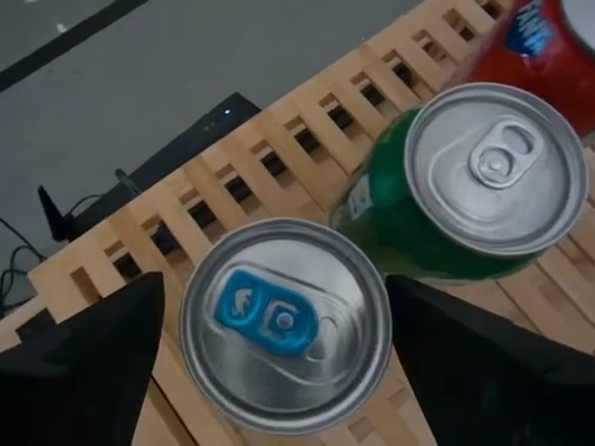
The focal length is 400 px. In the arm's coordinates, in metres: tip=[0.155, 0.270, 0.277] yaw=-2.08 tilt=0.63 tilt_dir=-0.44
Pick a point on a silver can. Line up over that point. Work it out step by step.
Silver can: pixel (285, 325)
Where the gripper would land: (285, 296)
Offset right in the image ≈ -0.001 m
Offset up in the image ≈ -0.009 m
Image right, in the arm's axes = (cos(yaw), sin(yaw)) = (cos(-2.08), sin(-2.08)) = (-0.487, -0.873)
Image up, in the arm's axes = (-sin(yaw), cos(yaw)) = (0.873, -0.487)
Move = offset right × image right + offset up × image up = -0.001 × (-0.487, -0.873) + (-0.009) × (0.873, -0.487) = (-0.007, 0.005) m
Goal = tip + move = (0.155, 0.270) + (-0.007, 0.005) = (0.148, 0.275) m
Length of the move = √((-0.007)² + 0.005²) = 0.009 m
Lined up before moving (within 0.02 m)? 0.009 < 0.02, so yes
